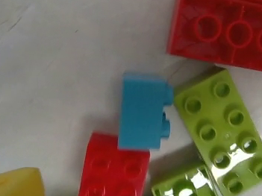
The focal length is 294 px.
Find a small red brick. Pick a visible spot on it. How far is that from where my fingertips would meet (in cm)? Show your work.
Where the fingertips would meet: at (158, 183), depth ≈ 9.3 cm
Small red brick: at (113, 170), depth ≈ 14.5 cm
Ahead = object depth - fingertip depth = 14.5 - 9.3 = 5.2 cm
Right of the fingertips ≈ -2.2 cm
Down from the fingertips ≈ 1.4 cm
Total distance = √(ahead² + right² + down²) = √(5.2² + (-2.2)² + 1.4²) = 5.8 cm
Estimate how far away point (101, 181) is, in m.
0.145
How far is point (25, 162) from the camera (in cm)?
15.9
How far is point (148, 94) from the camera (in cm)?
13.0
